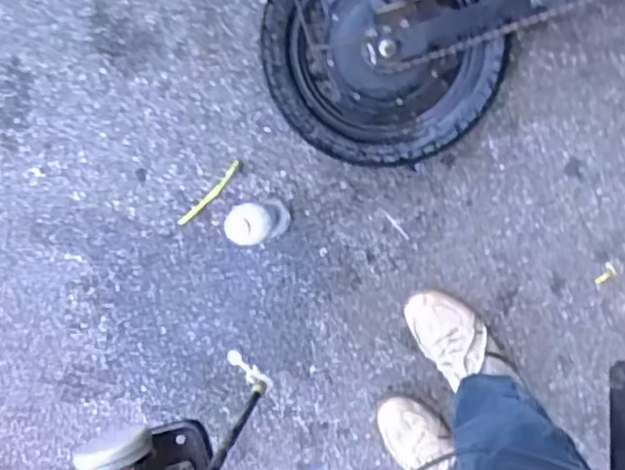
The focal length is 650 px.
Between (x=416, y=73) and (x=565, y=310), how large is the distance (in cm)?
46.3

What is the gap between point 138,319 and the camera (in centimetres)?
115.6

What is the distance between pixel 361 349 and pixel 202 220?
0.352 metres

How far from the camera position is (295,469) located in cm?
114.9

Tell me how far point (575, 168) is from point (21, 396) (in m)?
1.054

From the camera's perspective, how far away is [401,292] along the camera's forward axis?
109.3 centimetres

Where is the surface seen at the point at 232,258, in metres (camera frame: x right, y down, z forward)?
(-0.139, 0.041, 1.122)

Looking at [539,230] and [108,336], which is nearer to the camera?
[539,230]

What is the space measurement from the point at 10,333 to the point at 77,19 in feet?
1.893

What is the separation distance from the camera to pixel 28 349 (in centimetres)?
119.1

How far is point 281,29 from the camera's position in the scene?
918mm

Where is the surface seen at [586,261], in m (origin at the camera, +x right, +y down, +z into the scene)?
(0.444, 0.043, 1.049)

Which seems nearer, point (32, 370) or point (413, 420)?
point (413, 420)

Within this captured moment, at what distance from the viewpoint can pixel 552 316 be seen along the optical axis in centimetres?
106.2

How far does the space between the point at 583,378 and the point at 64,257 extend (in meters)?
0.918

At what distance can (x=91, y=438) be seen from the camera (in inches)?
46.58

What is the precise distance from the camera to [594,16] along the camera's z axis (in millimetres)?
1009

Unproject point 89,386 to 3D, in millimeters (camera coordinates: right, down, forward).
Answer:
(-406, 275, 1181)

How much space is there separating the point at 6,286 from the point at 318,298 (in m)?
0.576

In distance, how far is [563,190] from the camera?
1041mm

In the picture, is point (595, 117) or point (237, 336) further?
point (237, 336)
